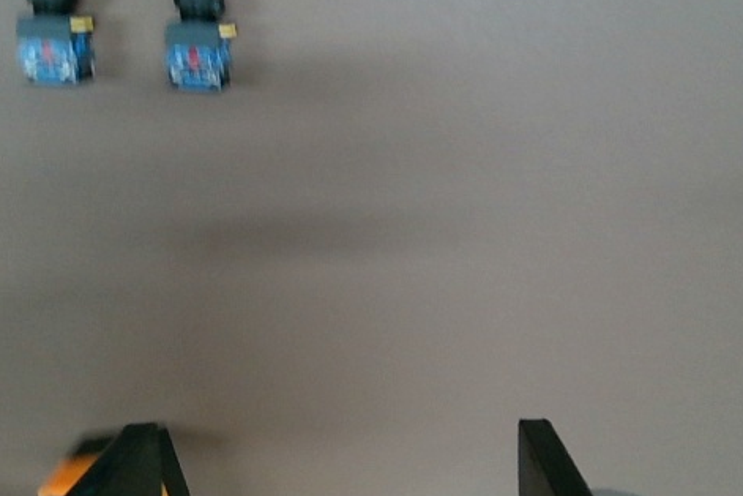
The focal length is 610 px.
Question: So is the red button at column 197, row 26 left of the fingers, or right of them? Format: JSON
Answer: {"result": "left"}

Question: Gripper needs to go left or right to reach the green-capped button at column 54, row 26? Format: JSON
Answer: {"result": "left"}

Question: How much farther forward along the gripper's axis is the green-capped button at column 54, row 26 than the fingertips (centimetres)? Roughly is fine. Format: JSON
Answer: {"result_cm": 23}

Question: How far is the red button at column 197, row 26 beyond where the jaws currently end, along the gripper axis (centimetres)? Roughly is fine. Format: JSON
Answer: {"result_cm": 23}

